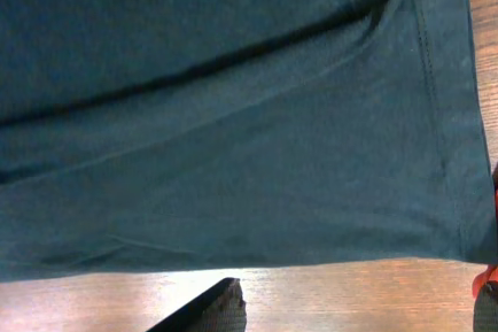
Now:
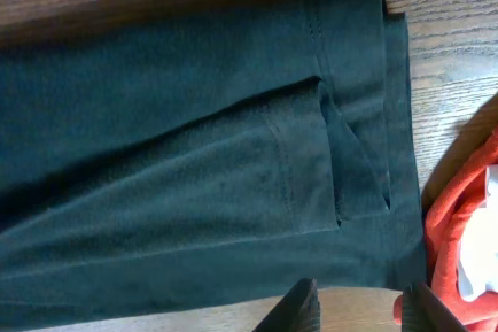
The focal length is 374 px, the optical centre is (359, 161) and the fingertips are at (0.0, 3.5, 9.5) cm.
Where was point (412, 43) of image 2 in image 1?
[488, 8]
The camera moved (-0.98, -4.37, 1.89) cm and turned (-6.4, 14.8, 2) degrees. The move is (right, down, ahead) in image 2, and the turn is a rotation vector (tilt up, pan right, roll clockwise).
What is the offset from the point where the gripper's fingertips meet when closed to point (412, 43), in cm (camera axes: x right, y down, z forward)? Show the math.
In image 1: (488, 8)
Lens distortion: small
Corrected for the turn = (488, 8) rotated by (6.4, -14.8, -2) degrees = (385, -37)
Parallax in y = -37 - 43 = -80 px
Pixels from centre = -37 - 161 = -198 px
Depth = (focal length * move down - pixels from centre * move ahead) / parallax = (374 * (-4.37) - (-198) * 1.89) / (-80) = (-1634.38 - (-374.22)) / (-80) = -1260.16 / (-80) = 15.8 cm
Right of the camera = (x - centre x) * depth / focal length = (412 - 359) * 15.8 / 374 = 2.2 cm
Down from the camera = (y - centre y) * depth / focal length = (43 - 161) * 15.8 / 374 = -5.0 cm
Offset = (right, down, depth) - fingertips = (2.2, -5.0, 15.8) - (0.0, 3.5, 9.5) = (2.2, -8.5, 6.3) cm
Between the fingers? no
